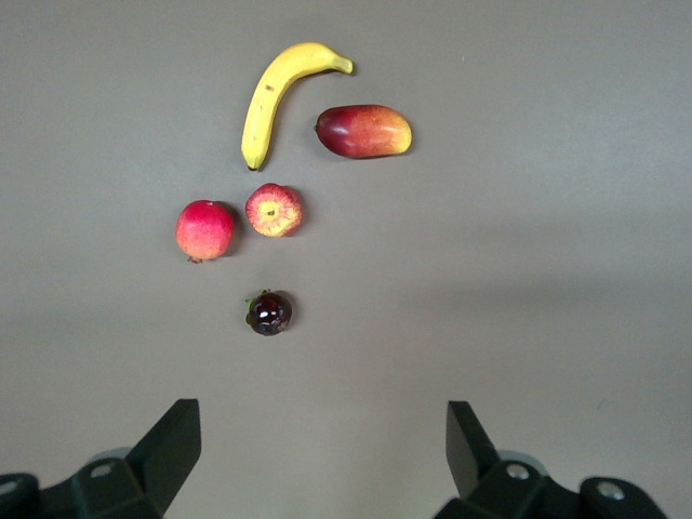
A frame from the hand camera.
What depth would a depth sensor at the camera report for point (556,413)? Reply in plain English. Answer: Maybe 61.8 centimetres.
i need the depth for point (398,123)
Reply in plain English. Answer: About 52.3 centimetres from the camera.
From this vantage point, how far off is the banana seen at (271,101)? Reply in plain English. Answer: Somewhere near 53.4 centimetres.
Estimate the distance from the camera to point (253,53). Reply in plain English. Answer: Looks like 56.0 centimetres.
camera to point (114,188) distance pls
Reply in plain English. Answer: Close to 60.3 centimetres.
